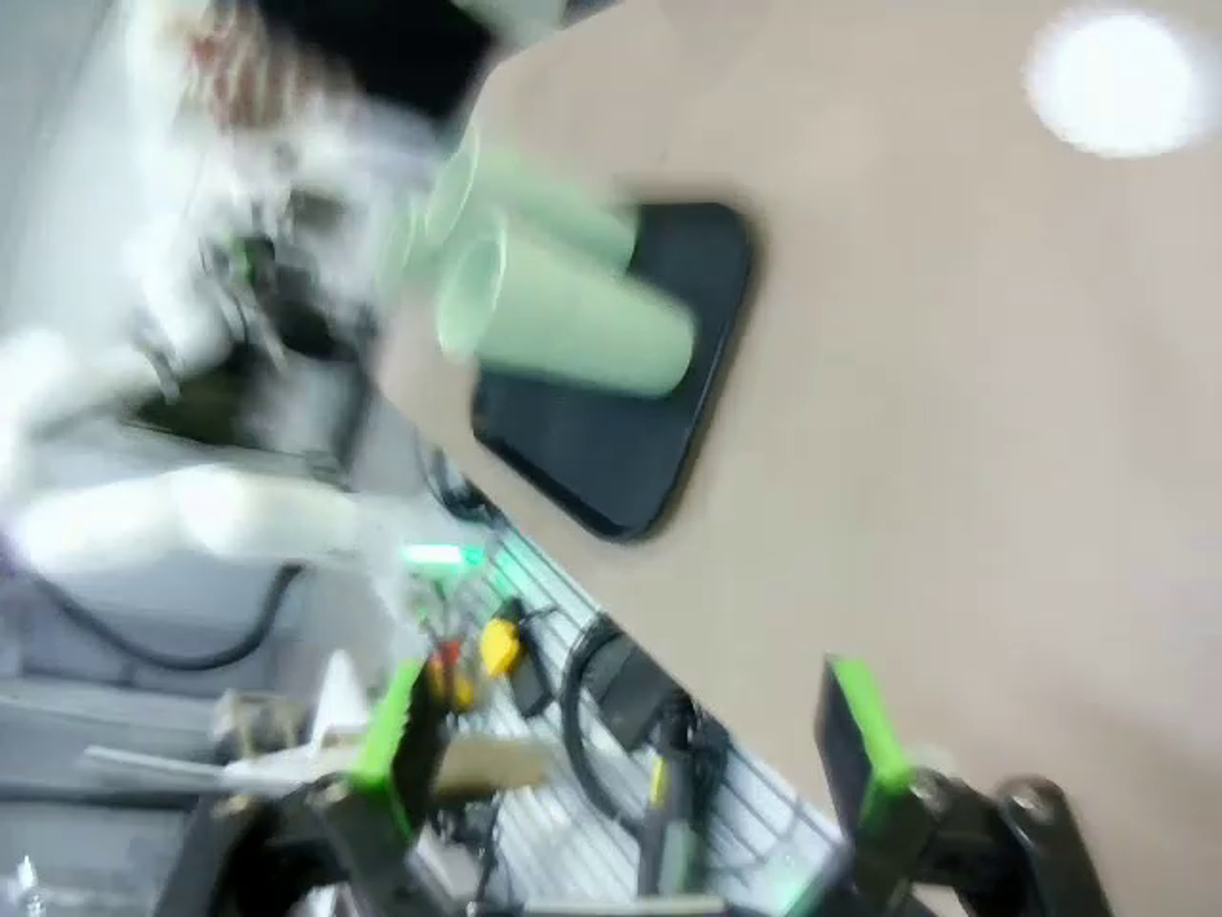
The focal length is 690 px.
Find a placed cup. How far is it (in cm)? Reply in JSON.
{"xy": [527, 306], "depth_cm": 38.2}
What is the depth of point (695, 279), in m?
0.480
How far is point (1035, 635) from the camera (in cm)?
26.6
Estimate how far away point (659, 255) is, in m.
0.520
